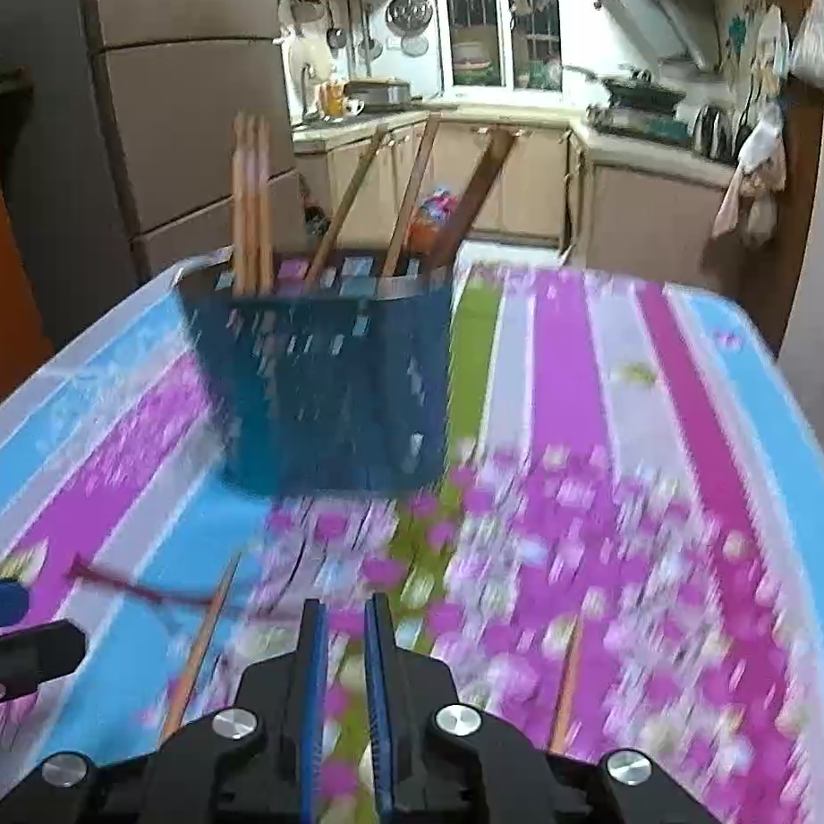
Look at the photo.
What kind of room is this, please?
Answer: A kitchen.
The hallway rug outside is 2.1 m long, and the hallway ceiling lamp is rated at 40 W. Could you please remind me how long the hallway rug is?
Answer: 2.1 m long.
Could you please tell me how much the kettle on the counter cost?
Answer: I can't tell what the kettle cost from a photo.
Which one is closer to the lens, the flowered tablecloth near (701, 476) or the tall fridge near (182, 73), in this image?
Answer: Pretty sure it's the flowered tablecloth.
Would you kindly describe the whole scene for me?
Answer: A blue basket holding several wooden sticks is above a table with a colourful striped and floral cover, and a few more sticks lie nearby. Black gripper jaws reach in from the bottom edge. Behind the table are cabinets, a counter, a stove with a pan and a window.
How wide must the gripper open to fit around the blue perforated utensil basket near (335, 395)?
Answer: That'd be about 5.5 in.
